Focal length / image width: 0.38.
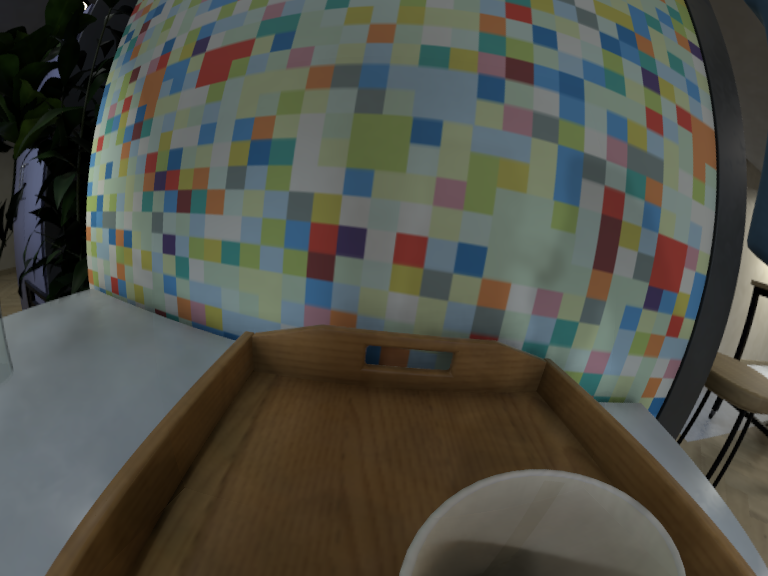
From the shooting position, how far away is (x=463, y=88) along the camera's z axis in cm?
23.2

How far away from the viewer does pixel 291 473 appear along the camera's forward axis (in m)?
0.148

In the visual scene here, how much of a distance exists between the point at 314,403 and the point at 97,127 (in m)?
0.645

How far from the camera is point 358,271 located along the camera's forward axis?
0.948ft

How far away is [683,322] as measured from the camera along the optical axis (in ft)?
0.768

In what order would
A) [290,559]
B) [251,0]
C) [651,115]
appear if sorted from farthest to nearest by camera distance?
[251,0]
[651,115]
[290,559]

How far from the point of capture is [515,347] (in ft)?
0.916

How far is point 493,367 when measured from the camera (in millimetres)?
261

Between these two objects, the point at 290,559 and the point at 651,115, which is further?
the point at 651,115

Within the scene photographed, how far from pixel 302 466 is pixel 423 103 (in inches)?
12.31

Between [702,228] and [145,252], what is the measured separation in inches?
29.91

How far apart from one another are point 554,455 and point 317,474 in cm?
17.5

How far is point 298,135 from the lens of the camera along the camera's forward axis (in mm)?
268

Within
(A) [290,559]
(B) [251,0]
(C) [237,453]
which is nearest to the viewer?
(A) [290,559]

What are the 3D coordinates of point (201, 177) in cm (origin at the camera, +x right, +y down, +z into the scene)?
(-22.3, -13.5, 29.6)

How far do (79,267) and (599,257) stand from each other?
987 millimetres

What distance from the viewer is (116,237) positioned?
1.131ft

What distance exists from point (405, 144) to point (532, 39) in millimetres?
192

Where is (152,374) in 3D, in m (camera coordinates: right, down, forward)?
(-0.223, 0.083, 0.214)

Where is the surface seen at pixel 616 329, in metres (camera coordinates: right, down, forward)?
(0.258, 0.046, 0.255)

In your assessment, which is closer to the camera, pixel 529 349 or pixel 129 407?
pixel 129 407

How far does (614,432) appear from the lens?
153 millimetres

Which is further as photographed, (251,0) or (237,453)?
(251,0)
